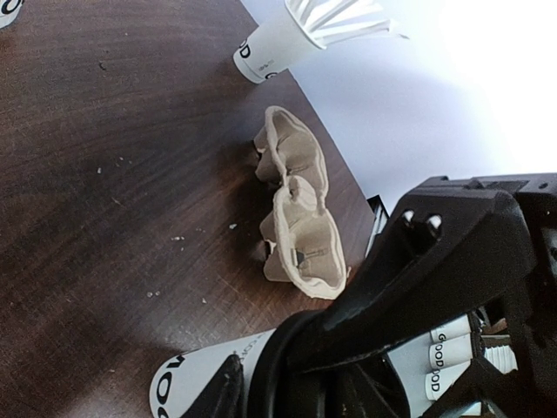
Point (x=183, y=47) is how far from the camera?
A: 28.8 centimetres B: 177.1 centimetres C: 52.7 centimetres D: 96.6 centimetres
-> A
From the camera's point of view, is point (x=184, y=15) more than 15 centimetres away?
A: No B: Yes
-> B
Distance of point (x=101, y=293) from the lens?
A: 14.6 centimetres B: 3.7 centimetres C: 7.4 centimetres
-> A
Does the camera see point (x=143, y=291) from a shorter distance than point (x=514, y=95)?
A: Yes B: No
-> A
